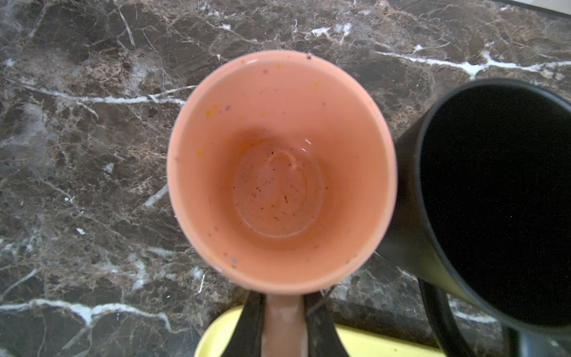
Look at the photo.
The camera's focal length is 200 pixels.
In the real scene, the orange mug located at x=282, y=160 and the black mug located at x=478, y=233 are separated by 5.2 inches, point to point.
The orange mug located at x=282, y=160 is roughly 3.4 inches across.
